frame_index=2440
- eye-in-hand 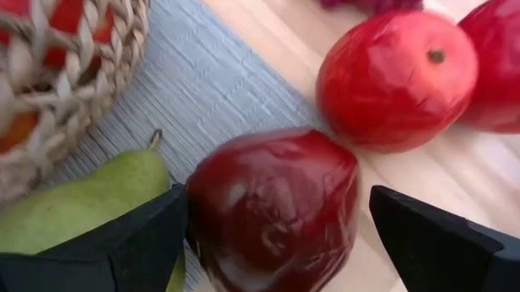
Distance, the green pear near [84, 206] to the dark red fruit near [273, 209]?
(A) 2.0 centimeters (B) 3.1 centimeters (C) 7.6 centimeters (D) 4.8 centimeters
(C) 7.6 centimeters
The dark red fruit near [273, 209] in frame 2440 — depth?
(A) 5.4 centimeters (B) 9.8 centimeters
(B) 9.8 centimeters
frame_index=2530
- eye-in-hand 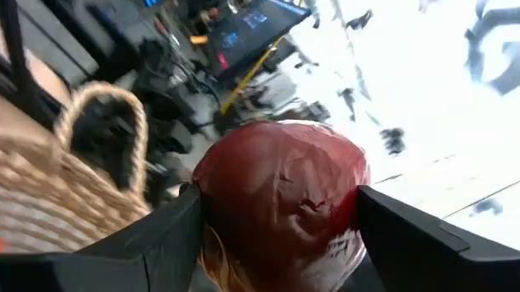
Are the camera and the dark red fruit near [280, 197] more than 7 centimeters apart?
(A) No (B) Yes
(B) Yes
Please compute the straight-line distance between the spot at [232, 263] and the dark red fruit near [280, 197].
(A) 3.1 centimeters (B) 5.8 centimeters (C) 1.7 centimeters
(A) 3.1 centimeters
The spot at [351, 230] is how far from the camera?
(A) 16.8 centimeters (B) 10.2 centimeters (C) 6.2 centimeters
(B) 10.2 centimeters
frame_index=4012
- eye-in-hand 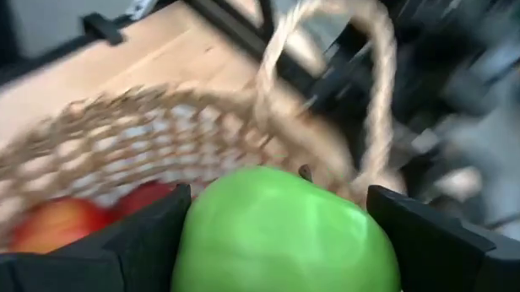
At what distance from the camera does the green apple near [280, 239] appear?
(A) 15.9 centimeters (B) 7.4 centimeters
(B) 7.4 centimeters
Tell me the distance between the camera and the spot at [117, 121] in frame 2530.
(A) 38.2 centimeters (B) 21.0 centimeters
(A) 38.2 centimeters
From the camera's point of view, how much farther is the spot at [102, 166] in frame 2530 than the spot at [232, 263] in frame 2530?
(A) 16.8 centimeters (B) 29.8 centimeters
(B) 29.8 centimeters
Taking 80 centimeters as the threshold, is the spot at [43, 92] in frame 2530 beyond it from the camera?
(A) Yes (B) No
(B) No
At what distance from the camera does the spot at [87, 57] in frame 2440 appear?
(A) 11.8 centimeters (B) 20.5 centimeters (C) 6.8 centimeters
(A) 11.8 centimeters
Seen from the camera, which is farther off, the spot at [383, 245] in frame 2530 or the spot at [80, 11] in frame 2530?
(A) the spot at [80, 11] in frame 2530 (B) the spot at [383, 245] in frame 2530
(A) the spot at [80, 11] in frame 2530
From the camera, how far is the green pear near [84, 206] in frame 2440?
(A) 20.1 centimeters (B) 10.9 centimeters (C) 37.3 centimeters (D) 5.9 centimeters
(B) 10.9 centimeters
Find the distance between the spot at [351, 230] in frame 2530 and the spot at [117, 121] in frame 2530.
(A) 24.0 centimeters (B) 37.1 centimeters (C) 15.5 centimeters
(B) 37.1 centimeters
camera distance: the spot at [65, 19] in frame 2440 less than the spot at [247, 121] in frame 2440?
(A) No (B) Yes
(B) Yes
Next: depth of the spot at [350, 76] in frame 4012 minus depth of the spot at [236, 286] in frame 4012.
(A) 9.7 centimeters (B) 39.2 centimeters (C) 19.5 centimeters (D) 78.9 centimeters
(C) 19.5 centimeters
